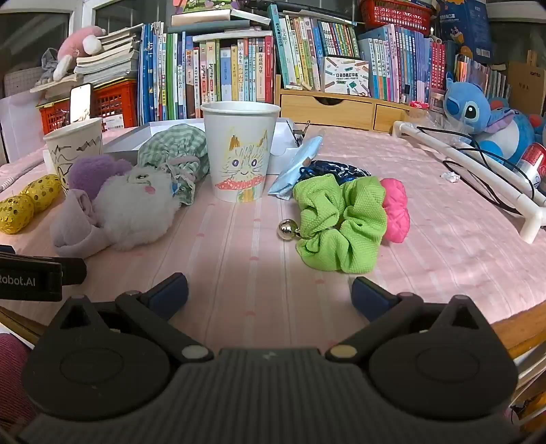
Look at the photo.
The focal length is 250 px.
Can you tell if the surface at 415,32 is more than 100 cm away from the camera? (yes/no)
=> No.
distance camera the surface at 132,260
=> Around 16.3 cm.
How far away from the viewer does the surface at 202,294 sit?
=> Around 14.5 cm.
From the camera's point of view, is the surface at 404,168 or the surface at 178,232 farther away?
=> The surface at 404,168.
Give the depth of the surface at 170,277 relative to the camera.
=> Around 11.6 cm.
Find the depth of the surface at 206,259.
=> Around 17.2 cm.
